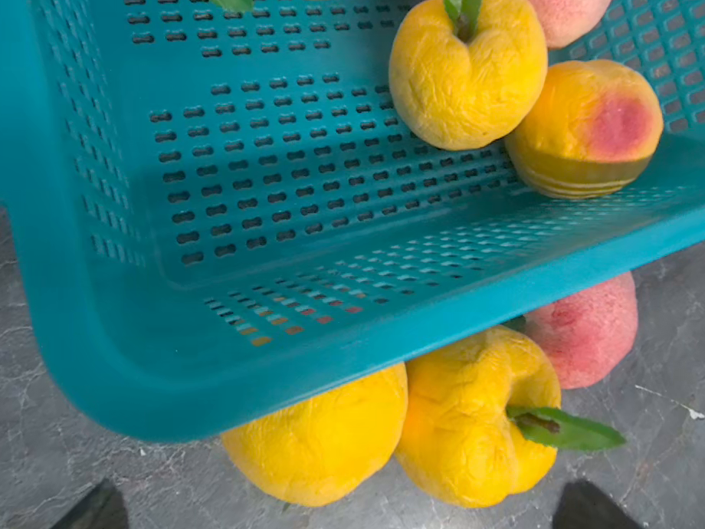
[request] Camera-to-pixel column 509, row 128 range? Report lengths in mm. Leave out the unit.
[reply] 249
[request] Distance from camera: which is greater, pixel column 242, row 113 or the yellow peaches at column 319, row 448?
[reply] pixel column 242, row 113
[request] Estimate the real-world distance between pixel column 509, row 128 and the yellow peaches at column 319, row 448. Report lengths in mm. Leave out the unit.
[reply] 164
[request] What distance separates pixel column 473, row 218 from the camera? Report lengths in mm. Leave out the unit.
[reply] 287
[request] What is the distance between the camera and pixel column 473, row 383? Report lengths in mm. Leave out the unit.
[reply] 214
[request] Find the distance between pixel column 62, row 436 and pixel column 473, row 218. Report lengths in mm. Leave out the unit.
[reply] 217
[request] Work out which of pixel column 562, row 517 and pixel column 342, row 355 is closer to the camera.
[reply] pixel column 562, row 517
